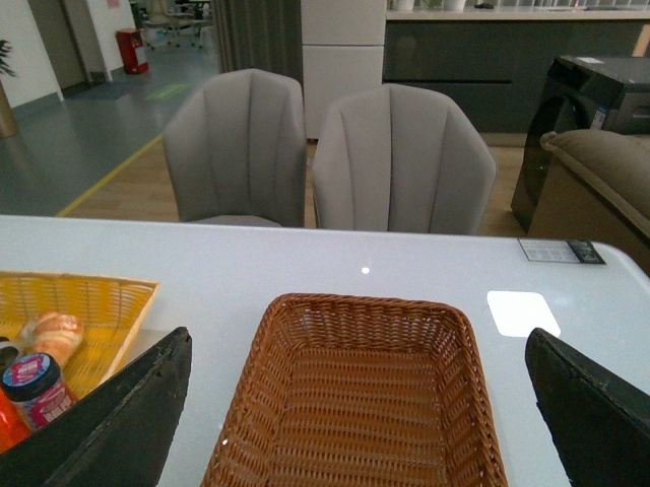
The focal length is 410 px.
Input: Measure the straight-line distance from the spot seen at <561, 251> to pixel <493, 322>. Report lengths in cm.
Output: The segment joining the spot seen at <561, 251> and pixel <493, 322> has a length of 29.2 cm.
Input: Estimate the camera's range to the spot seen at <561, 251>. Report lengths in cm.
Output: The distance from the camera to the spot seen at <561, 251> is 77.7 cm.
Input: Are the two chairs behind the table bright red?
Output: No, the two chairs are grey.
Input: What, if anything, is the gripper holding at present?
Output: Nothing
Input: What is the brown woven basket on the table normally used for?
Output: It is normally used for holding, storing or carrying items.
